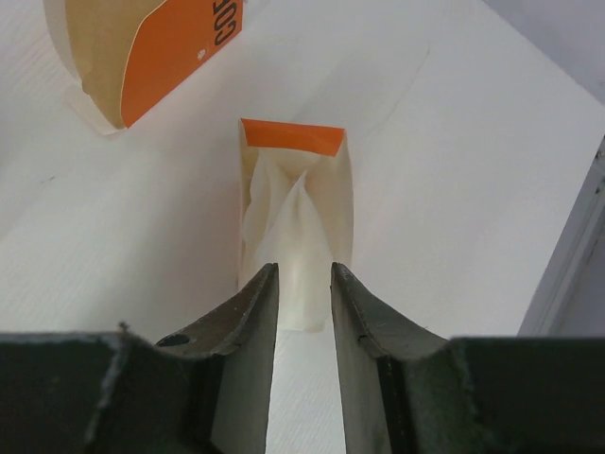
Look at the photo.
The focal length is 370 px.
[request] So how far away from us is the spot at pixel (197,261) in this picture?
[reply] Approx. 11 in.
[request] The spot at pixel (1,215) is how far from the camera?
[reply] Approx. 10 in.
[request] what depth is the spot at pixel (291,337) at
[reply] Approx. 12 in.
